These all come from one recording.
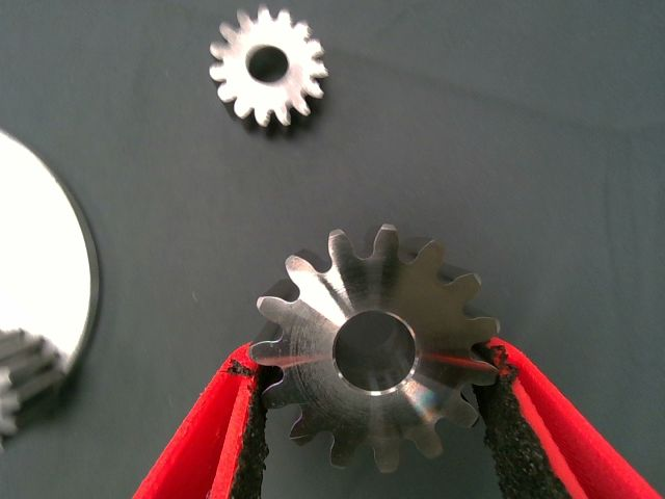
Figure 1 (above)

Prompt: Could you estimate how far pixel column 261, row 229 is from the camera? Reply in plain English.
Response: The camera sees pixel column 261, row 229 at a depth of 6.6 inches.

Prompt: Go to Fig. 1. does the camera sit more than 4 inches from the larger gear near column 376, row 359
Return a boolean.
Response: false

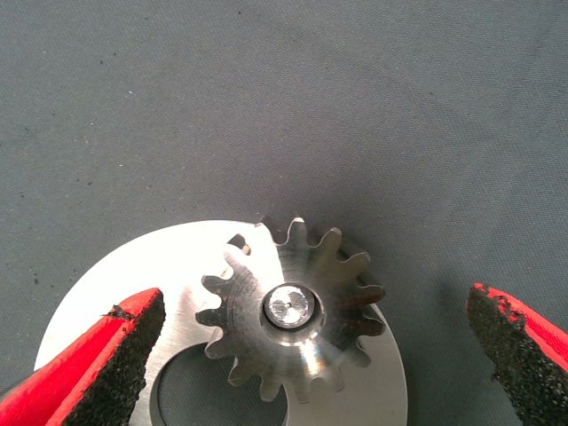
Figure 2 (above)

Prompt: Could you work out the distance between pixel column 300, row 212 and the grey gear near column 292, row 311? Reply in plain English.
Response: The direct distance between pixel column 300, row 212 and the grey gear near column 292, row 311 works out to 1.7 inches.

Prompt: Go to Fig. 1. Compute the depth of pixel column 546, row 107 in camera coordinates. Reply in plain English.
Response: The z-distance from the camera to pixel column 546, row 107 is 6.9 inches.

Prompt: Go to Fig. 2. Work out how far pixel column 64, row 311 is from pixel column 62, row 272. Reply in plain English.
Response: Pixel column 62, row 272 lies at a distance from pixel column 64, row 311 of about 0.6 inches.

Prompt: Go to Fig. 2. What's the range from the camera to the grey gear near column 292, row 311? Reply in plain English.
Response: The grey gear near column 292, row 311 has a depth from the camera of 3.6 inches.

